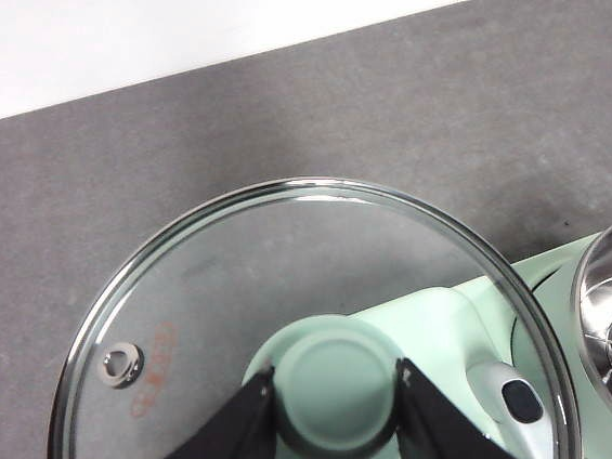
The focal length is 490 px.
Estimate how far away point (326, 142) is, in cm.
48.3
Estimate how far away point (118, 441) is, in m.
0.153
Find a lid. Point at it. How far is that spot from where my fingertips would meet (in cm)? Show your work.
Where the fingertips would meet: pixel (340, 378), depth ≈ 12.3 cm
Lid: pixel (317, 278), depth ≈ 41.4 cm
Ahead = object depth - fingertip depth = 41.4 - 12.3 = 29.1 cm
Right of the fingertips ≈ -1.7 cm
Down from the fingertips ≈ -1.4 cm
Straight-line distance = sqrt(ahead^2 + right^2 + down^2) = sqrt(29.1^2 + (-1.7)^2 + (-1.4)^2) = 29.2 cm
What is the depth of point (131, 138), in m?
0.471
